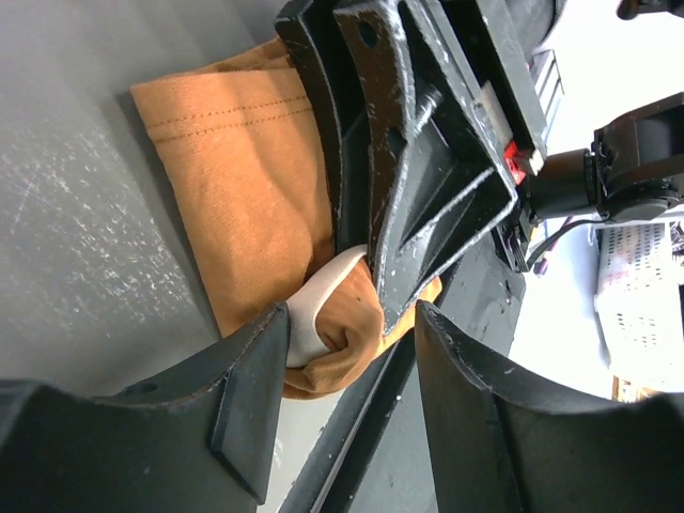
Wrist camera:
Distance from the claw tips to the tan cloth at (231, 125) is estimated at 7.4 cm.
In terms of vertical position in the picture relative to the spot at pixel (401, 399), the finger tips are further up.
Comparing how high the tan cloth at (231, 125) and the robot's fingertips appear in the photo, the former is higher.
